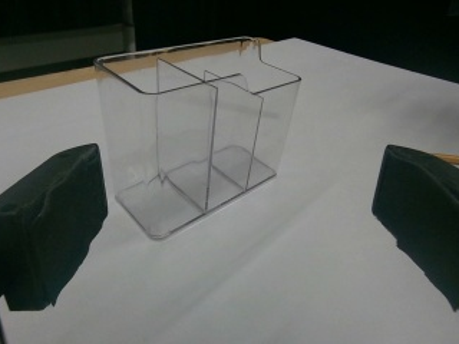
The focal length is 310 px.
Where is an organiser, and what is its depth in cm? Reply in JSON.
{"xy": [197, 101], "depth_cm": 16.1}
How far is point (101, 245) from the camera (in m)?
0.198
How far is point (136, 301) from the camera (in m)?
0.169
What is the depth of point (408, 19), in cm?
97.3
